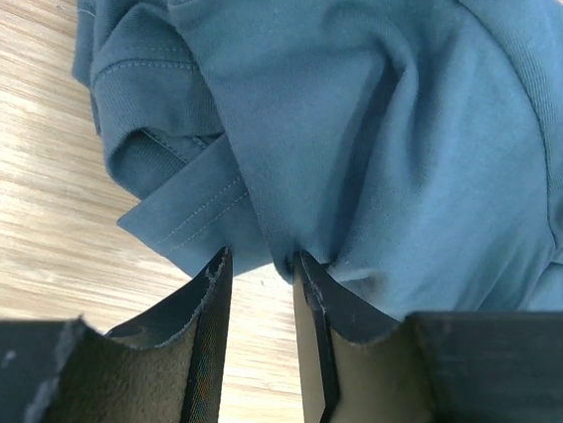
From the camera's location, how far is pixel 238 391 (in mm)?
217

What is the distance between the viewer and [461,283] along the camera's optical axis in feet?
0.547

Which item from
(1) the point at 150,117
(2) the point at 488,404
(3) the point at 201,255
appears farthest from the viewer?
(3) the point at 201,255

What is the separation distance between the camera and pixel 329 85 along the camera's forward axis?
0.134 m

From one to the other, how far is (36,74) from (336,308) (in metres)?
0.142

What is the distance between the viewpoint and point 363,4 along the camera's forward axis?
138 mm

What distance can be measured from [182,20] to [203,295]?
0.088 m

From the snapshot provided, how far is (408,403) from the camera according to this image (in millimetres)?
40

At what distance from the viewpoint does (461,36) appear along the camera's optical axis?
0.139 meters

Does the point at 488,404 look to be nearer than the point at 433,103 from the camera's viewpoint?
Yes

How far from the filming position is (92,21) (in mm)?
132

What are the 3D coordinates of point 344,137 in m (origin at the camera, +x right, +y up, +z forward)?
(0.022, 0.026, 0.139)

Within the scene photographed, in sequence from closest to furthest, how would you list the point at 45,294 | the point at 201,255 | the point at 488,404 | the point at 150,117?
the point at 488,404
the point at 150,117
the point at 201,255
the point at 45,294

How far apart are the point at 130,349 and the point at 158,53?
0.114 metres

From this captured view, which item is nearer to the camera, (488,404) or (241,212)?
(488,404)

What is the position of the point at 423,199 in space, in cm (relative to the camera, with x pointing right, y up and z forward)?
(4.8, 0.4, 13.4)

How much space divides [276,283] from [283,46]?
11.7 cm

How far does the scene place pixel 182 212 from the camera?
0.139m

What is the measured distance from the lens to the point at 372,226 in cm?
13.5

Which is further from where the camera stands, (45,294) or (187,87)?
(45,294)

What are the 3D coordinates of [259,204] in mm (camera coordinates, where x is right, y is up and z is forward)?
(-8, 2, 133)

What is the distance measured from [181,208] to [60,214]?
65 mm

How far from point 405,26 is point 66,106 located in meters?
0.134
